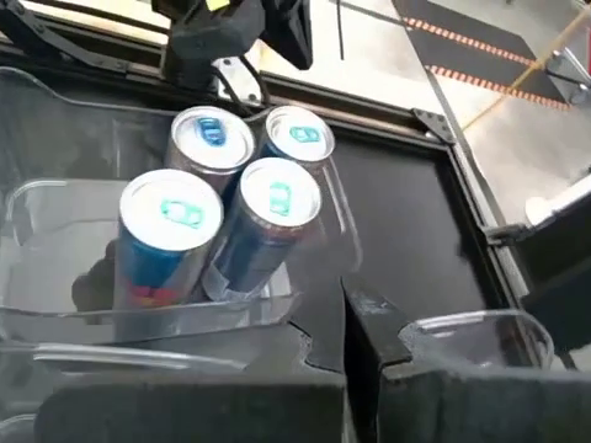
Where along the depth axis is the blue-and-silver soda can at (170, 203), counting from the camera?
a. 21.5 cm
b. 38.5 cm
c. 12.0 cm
a
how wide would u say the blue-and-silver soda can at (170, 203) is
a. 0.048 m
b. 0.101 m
a
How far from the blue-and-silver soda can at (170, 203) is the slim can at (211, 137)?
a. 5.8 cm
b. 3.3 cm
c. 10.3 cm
a
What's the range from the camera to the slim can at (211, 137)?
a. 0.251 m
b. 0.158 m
a
